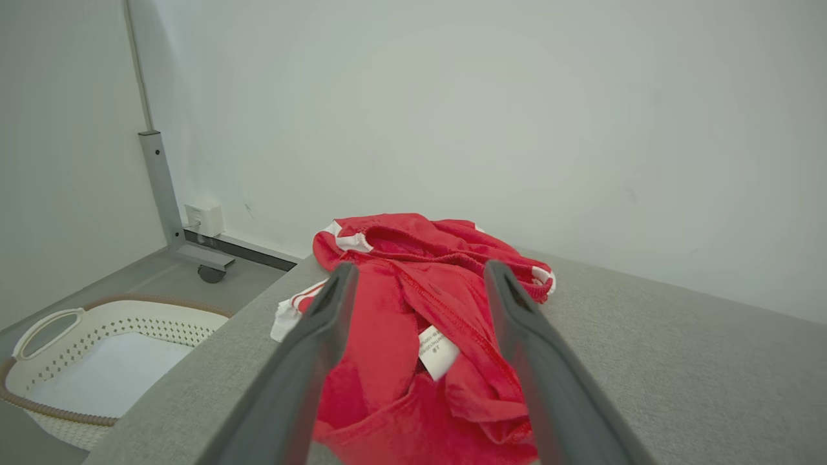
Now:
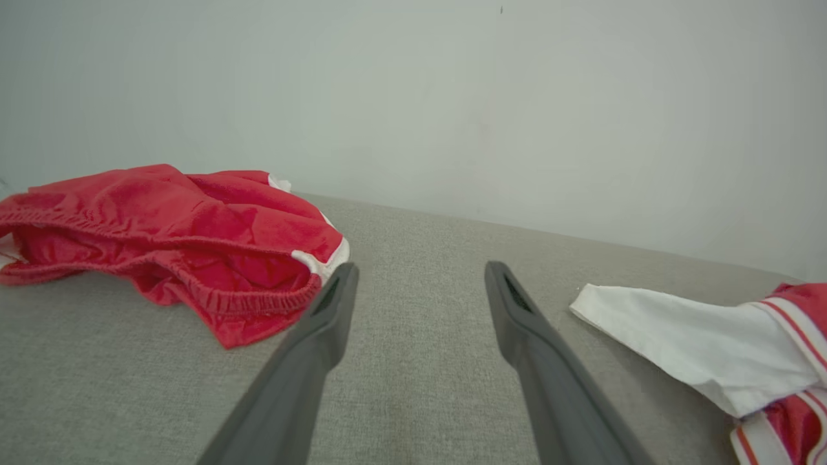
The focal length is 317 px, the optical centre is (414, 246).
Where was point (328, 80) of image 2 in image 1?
[498, 150]
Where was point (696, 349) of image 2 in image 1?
out of view
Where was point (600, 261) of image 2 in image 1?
[755, 320]
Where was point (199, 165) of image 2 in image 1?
[386, 208]
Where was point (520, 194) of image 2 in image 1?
[664, 252]
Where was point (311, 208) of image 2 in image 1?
[513, 249]
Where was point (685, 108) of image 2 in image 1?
out of view
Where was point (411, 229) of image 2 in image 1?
[578, 273]
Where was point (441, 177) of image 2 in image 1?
[585, 231]
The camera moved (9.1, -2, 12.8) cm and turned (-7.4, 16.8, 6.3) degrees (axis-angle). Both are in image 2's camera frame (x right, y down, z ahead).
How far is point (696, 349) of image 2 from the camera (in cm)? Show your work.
Match in image 1: out of view, so can't triangulate
Depth by eye ~ 19.7 cm
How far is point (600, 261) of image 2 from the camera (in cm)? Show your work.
Match in image 1: (755, 320)
Lens distortion: too large to triangulate
Depth by eye ~ 35.5 cm
